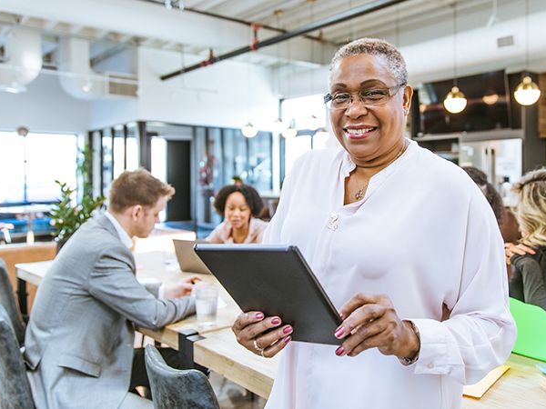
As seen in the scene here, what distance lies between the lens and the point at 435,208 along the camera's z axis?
102cm

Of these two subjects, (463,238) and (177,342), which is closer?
(463,238)

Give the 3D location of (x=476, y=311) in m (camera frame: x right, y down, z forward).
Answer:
(0.39, 0.21, 0.99)

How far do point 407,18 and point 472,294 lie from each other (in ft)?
27.6

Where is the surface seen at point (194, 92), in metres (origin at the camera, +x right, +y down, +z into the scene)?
(-1.56, -2.23, 10.20)

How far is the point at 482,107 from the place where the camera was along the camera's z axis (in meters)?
7.64

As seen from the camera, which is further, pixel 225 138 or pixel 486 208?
pixel 225 138

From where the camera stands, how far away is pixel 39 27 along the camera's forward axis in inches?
326

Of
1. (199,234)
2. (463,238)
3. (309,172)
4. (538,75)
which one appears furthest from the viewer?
(199,234)

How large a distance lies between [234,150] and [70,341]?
30.0ft

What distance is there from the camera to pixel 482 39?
6561 millimetres

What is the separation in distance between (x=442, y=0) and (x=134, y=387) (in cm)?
677

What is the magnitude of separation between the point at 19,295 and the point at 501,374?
11.0 feet

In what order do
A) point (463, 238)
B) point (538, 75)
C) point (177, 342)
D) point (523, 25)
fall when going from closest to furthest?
point (463, 238)
point (177, 342)
point (523, 25)
point (538, 75)

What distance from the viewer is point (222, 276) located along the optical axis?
1.05m

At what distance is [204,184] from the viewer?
35.2 ft

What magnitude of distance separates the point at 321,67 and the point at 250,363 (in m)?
8.40

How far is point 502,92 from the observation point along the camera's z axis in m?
7.35

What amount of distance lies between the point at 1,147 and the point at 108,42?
4.11 meters

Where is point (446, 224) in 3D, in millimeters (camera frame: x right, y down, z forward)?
(338, 40, 1008)

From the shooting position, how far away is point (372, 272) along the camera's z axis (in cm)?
102

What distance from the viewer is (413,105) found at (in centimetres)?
850

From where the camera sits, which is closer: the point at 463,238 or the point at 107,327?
the point at 463,238
